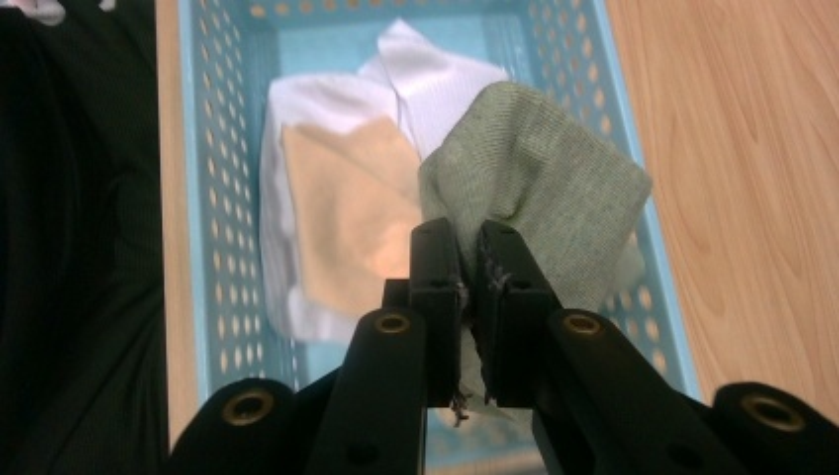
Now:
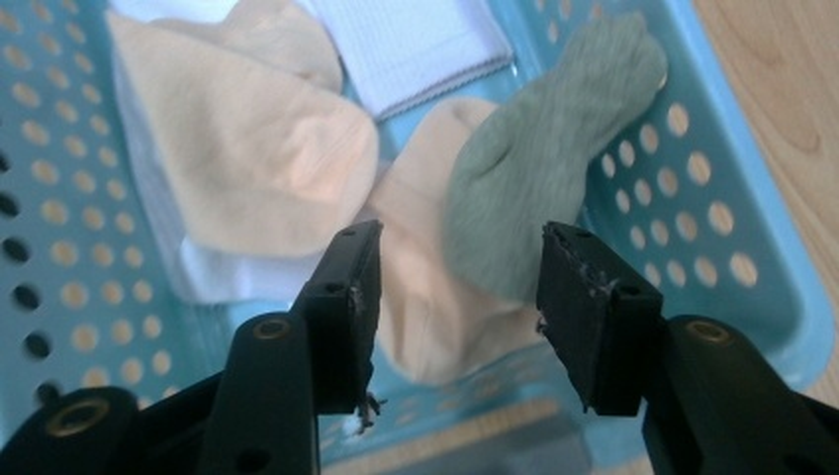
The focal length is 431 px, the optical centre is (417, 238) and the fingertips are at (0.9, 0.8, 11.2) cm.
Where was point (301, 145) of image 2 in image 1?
[390, 241]
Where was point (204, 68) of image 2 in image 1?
[340, 176]
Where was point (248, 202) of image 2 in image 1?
[349, 276]
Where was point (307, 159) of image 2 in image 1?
[392, 251]
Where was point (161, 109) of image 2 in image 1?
[307, 200]
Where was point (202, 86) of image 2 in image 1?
[336, 188]
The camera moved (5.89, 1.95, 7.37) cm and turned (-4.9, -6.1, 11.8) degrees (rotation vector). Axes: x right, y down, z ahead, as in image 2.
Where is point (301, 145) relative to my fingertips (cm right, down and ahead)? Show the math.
Same point in image 1: (390, 241)
Lens distortion: small
With the camera's turn undone = (390, 241) rotated by (4.9, 6.1, -11.8) degrees = (433, 205)
Parallax in x = 433 - 301 = 132 px
Pixels from centre = 433 - 417 = 16 px
Depth = (focal length · move right - pixels from centre · move ahead) / parallax = (431 · 5.89 - 16 · 7.37) / 132 = (2538.59 - 117.92) / 132 = 2420.67 / 132 = 18.3 cm
Right of the camera = (x - centre x) · depth / focal length = (301 - 417) · 18.3 / 431 = -4.9 cm
Down from the camera = (y - centre y) · depth / focal length = (145 - 238) · 18.3 / 431 = -3.9 cm
From the fingertips = (right, down, depth) - fingertips = (-4.9, -3.9, 18.3) - (0.9, 0.8, 11.2) = (-5.8, -4.7, 7.1) cm
If I closed now, would that point be between the fingertips? no
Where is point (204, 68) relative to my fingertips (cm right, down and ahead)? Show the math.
Same point in image 1: (340, 176)
Lens distortion: small
With the camera's turn undone = (340, 176) rotated by (4.9, 6.1, -11.8) degrees = (371, 152)
Parallax in x = 371 - 204 = 167 px
Pixels from centre = 371 - 417 = -46 px
Depth = (focal length · move right - pixels from centre · move ahead) / parallax = (431 · 5.89 - (-46) · 7.37) / 167 = (2538.59 - (-339.02)) / 167 = 2877.61 / 167 = 17.2 cm
Right of the camera ≈ -8.6 cm
Down from the camera ≈ -6.9 cm
From the fingertips = (right, down, depth) - fingertips = (-8.6, -6.9, 17.2) - (0.9, 0.8, 11.2) = (-9.5, -7.7, 6.0) cm
If I closed now, would that point be between the fingertips? no
